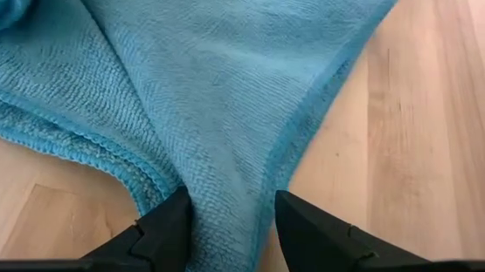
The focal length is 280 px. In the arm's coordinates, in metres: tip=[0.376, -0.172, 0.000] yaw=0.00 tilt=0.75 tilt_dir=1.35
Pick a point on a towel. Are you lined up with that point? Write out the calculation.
Towel: at (169, 88)
Going straight down, the gripper lands at: (233, 202)
Gap right in the picture ~ -0.028 m
Gap up in the picture ~ 0.040 m
Picture right, in the arm's axes = (cos(yaw), sin(yaw)) = (cos(0.00), sin(0.00)) = (1.000, 0.000)
Picture up, in the arm's axes = (-sin(yaw), cos(yaw)) = (0.000, 1.000)
Move = gap right * picture right + gap up * picture up = -0.028 * (1.000, 0.000) + 0.040 * (0.000, 1.000) = (-0.028, 0.040) m
Target = tip + move = (0.376, -0.172) + (-0.028, 0.040) = (0.348, -0.132) m
Distance to move = sqrt((-0.028)**2 + 0.040**2) = 0.049 m
Lined up (within 0.02 m)? 0.049 >= 0.02, so no
